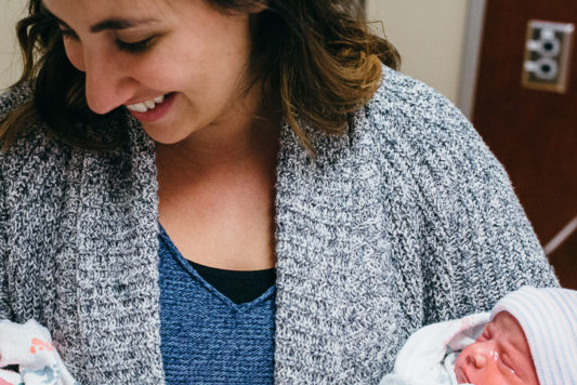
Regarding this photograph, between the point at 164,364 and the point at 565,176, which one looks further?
the point at 565,176

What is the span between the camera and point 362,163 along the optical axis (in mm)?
1073

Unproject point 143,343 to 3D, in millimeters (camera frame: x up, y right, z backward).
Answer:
(-185, -178, -985)

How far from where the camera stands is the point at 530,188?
210 cm

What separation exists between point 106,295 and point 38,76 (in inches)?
11.7

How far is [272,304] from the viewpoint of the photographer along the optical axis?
1025 mm

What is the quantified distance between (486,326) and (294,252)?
0.26 meters

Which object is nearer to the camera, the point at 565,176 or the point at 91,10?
the point at 91,10

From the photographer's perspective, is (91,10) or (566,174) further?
(566,174)

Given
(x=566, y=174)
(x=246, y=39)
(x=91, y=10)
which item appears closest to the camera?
(x=91, y=10)

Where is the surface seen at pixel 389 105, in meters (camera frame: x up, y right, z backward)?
(0.12, 0.14, -1.11)

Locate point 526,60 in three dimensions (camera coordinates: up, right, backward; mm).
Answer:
(322, 572, -1973)

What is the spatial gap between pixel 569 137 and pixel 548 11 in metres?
0.32

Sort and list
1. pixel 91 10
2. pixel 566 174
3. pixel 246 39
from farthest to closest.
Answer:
pixel 566 174 > pixel 246 39 > pixel 91 10

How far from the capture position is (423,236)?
1092mm

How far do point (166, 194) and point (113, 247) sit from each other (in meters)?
0.11

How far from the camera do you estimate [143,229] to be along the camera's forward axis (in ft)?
3.31

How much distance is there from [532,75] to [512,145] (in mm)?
189

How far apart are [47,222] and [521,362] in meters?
0.61

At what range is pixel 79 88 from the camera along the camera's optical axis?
101 centimetres

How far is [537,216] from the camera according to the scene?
2.12m

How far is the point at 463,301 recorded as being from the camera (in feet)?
3.63

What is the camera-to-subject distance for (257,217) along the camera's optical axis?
42.2 inches
